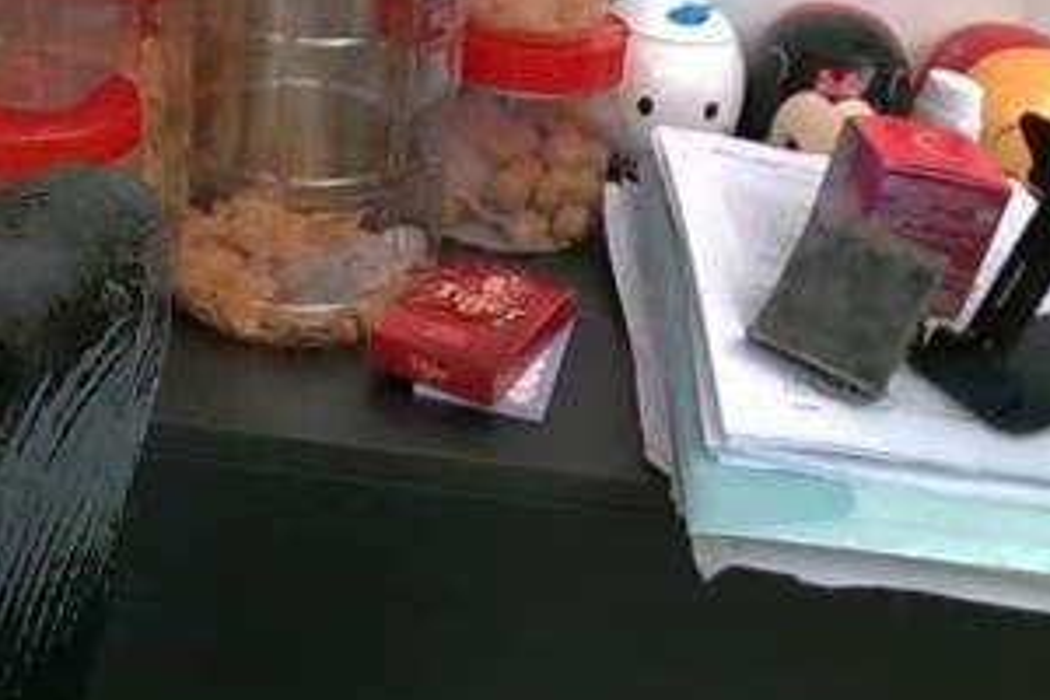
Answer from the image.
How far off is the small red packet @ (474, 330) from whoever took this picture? The small red packet @ (474, 330) lies at roughly 618 millimeters from the camera.
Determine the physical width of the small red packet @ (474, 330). The true width of the small red packet @ (474, 330) is 64 millimeters.
